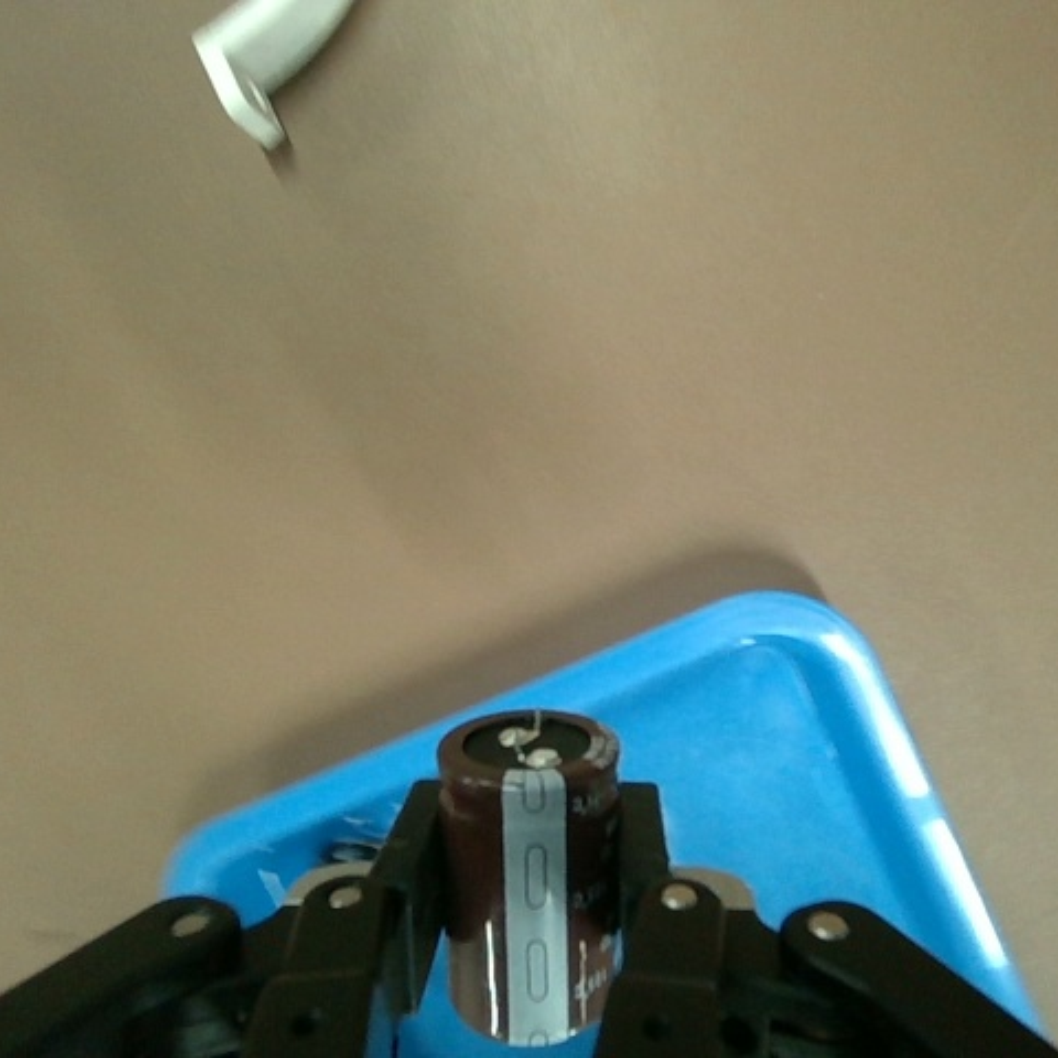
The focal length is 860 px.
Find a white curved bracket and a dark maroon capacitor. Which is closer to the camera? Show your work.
White curved bracket: at (258, 42), depth ≈ 26.4 cm
Dark maroon capacitor: at (527, 776), depth ≈ 12.6 cm
Comparison: 12.6 < 26.4
Closer to the camera: dark maroon capacitor
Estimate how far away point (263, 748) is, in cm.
32.1
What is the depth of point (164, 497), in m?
0.310
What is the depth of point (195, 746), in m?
0.323
